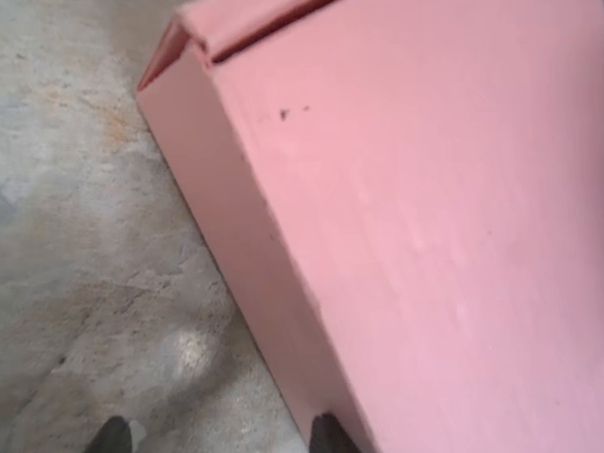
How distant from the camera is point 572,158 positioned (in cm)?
11.7

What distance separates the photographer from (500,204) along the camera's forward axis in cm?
10.3

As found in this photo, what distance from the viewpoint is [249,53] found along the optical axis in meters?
0.064

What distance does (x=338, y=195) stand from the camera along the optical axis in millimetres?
77

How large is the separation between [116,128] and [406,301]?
74mm

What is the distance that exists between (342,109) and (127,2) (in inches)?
2.33

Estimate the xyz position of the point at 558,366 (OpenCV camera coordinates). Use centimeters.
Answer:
(6.1, 3.2, 11.9)

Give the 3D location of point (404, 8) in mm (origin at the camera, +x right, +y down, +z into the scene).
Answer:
(19, -39, 83)

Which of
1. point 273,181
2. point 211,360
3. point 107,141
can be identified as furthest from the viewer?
point 211,360

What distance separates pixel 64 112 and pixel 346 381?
0.264ft

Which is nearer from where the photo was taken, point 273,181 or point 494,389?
point 273,181

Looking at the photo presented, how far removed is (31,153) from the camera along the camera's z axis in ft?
0.270

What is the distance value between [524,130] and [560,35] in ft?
0.081

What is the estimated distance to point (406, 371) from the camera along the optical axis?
0.293 ft

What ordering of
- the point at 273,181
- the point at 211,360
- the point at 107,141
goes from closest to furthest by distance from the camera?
1. the point at 273,181
2. the point at 107,141
3. the point at 211,360

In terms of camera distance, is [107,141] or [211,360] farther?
[211,360]

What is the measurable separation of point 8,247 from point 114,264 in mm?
24

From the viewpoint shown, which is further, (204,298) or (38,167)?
(204,298)

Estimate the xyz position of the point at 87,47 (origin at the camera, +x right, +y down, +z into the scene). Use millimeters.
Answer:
(-50, -39, 86)

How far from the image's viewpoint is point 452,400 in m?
0.097

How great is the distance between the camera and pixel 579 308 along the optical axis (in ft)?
0.401

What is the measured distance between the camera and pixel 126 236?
0.096m
